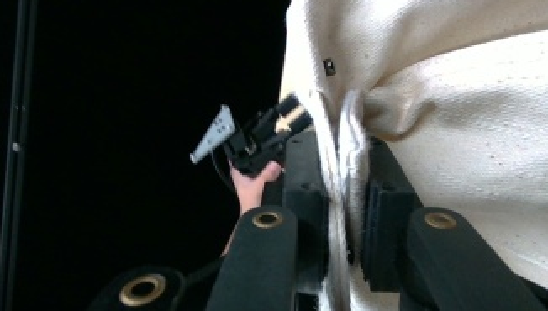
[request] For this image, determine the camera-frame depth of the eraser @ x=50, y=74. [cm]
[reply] I don't see any eraser in this image.
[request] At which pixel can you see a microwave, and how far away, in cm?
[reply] I can't find the microwave in this picture.
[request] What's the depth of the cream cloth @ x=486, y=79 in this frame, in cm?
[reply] Approximately 12.5 cm.
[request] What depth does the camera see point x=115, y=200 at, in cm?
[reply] Approximately 118.9 cm.
